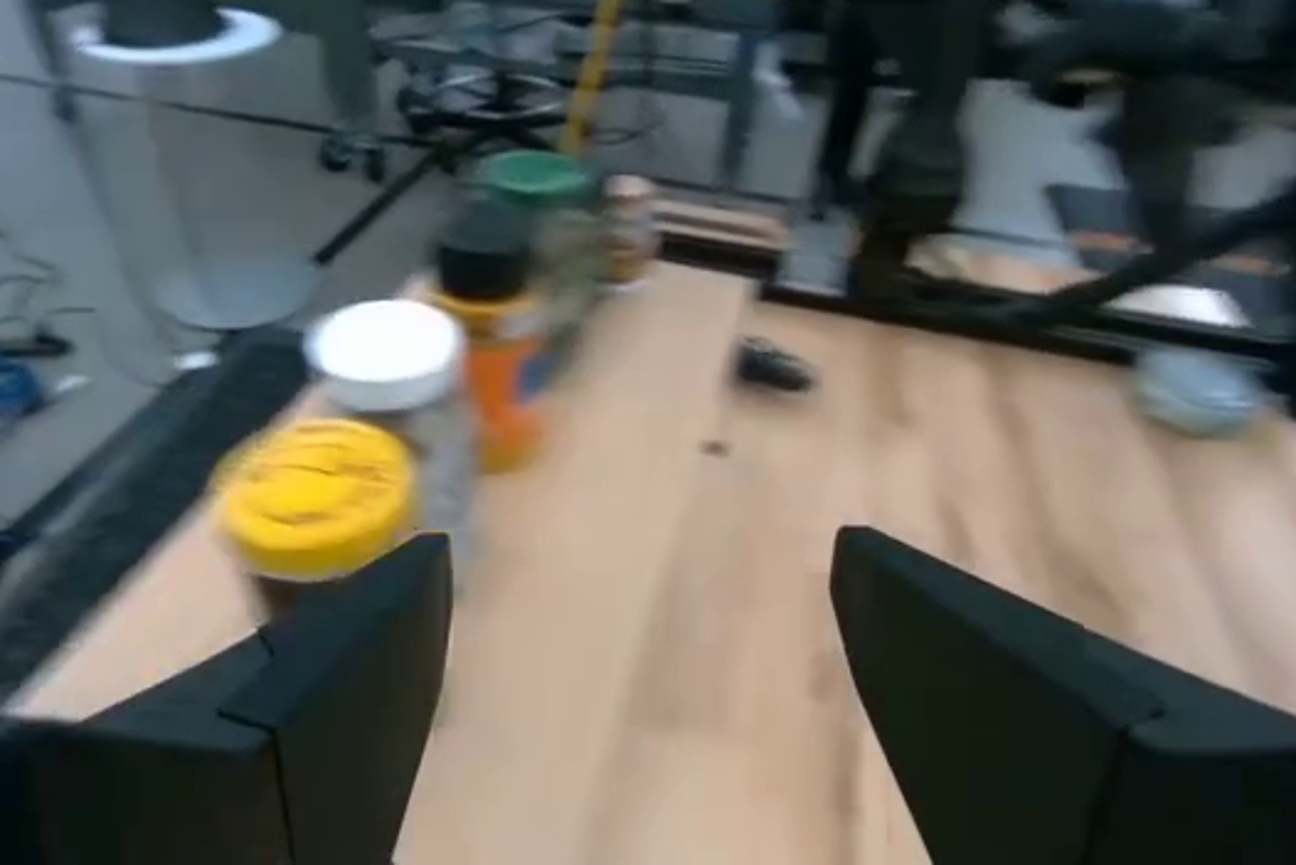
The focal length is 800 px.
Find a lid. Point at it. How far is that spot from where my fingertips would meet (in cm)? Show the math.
Where the fingertips would meet: at (652, 569), depth ~ 11.0 cm
Lid: at (383, 348), depth ~ 25.7 cm
Forward = object depth - fingertip depth = 25.7 - 11.0 = 14.7 cm
Right of the fingertips ~ -7.3 cm
Down from the fingertips ~ -4.5 cm
Distance = sqrt(forward**2 + right**2 + down**2) = sqrt(14.7**2 + (-7.3)**2 + (-4.5)**2) = 17.0 cm
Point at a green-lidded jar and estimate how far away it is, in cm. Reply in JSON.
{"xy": [535, 178], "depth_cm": 36.0}
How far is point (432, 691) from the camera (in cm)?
9.6
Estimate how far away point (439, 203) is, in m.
2.619
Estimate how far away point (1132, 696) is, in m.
0.062
